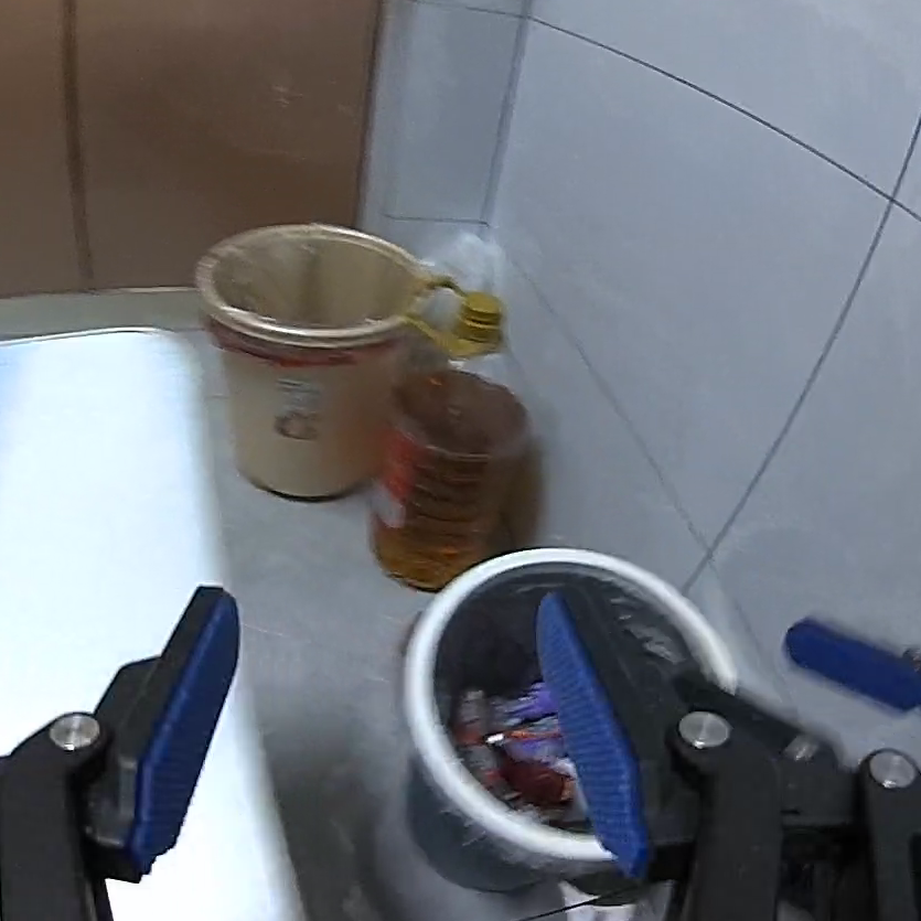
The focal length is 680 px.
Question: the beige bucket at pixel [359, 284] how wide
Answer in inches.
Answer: 8.3 in

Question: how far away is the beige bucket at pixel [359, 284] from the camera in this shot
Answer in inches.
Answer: 34.9 in

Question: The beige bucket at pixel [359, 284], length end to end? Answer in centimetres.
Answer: 35.0 cm

